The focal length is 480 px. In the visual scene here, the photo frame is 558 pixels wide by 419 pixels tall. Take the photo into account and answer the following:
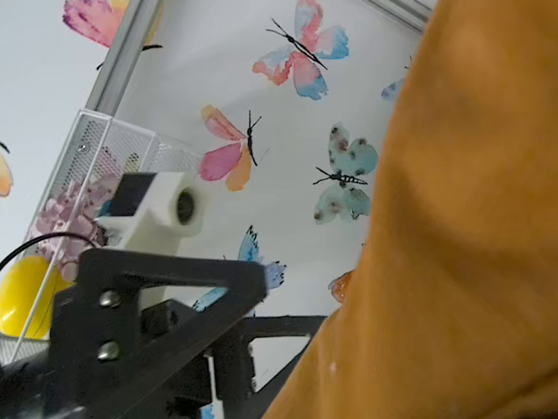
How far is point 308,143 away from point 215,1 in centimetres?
23.3

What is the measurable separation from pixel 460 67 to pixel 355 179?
28.04 inches

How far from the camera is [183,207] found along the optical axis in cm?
30.4

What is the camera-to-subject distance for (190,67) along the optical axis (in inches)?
28.29

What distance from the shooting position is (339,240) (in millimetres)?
776

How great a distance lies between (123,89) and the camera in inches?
26.21

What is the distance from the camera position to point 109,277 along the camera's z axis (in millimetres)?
211

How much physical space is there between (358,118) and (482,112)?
2.354 ft

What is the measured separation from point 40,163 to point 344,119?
413 millimetres

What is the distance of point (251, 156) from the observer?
0.745 metres

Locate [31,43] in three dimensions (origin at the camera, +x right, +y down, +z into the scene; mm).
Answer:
(-301, -199, 678)

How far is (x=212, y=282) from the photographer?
0.664 feet

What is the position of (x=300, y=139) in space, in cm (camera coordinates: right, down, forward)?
(3.9, -10.3, 75.4)

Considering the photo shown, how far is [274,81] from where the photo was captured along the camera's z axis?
0.738m

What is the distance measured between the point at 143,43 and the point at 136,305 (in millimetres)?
529

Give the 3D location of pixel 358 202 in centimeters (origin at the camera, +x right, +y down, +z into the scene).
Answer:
(13.4, -1.2, 77.5)

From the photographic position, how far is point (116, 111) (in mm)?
675
